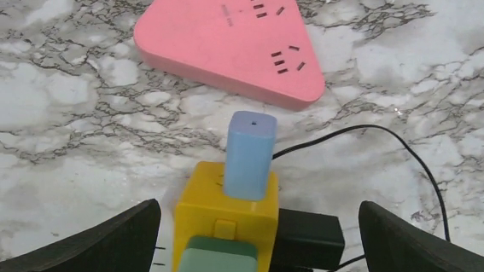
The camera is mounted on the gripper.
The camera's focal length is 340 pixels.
Query: Drawing a vertical line through the pink triangular power strip at (x=229, y=26), how many of the black adapter at (x=306, y=243) and the pink triangular power strip at (x=229, y=26) lie strictly to its right in the picture: one or none? Format: JSON
Result: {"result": "one"}
Query: Is it accurate to tell a viewer of this photo that the yellow cube socket at (x=226, y=213) sits on the left side of the black adapter at (x=306, y=243)? Format: JSON
Result: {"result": "yes"}
